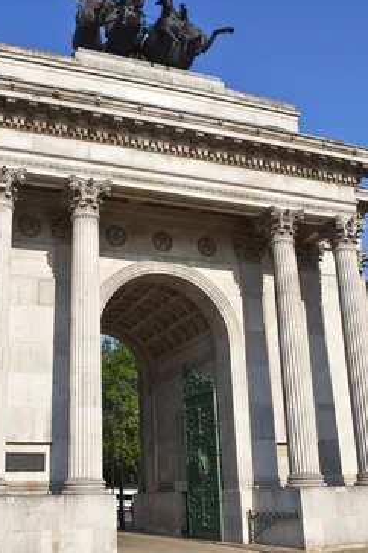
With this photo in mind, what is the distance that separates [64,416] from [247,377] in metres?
7.62

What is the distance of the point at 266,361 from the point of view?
2680 cm

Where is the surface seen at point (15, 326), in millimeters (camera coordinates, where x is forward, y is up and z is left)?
(23033, -1729, 5798)

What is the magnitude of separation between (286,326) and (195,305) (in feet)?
16.0

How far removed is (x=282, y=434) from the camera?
25835 millimetres

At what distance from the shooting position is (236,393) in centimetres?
2605

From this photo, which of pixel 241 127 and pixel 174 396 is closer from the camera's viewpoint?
pixel 241 127

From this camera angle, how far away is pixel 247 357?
26.7 m

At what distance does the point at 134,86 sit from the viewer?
90.9 feet

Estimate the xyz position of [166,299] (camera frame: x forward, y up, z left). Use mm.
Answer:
(29341, -983, 766)

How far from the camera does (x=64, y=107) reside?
73.3 feet

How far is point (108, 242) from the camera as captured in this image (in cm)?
2599

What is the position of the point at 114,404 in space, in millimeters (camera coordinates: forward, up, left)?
(67611, -12814, 6953)

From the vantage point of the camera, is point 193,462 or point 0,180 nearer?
point 0,180

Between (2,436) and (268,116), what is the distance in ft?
60.1

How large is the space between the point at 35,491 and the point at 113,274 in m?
8.37

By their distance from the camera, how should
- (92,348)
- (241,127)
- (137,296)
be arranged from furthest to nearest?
(137,296)
(241,127)
(92,348)

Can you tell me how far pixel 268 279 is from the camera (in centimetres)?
2831

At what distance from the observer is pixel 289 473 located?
23.3 metres

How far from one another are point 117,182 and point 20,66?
6.63 metres

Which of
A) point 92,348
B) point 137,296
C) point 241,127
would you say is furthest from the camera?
point 137,296

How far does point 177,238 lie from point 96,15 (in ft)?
35.8

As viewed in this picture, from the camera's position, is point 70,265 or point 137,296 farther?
point 137,296
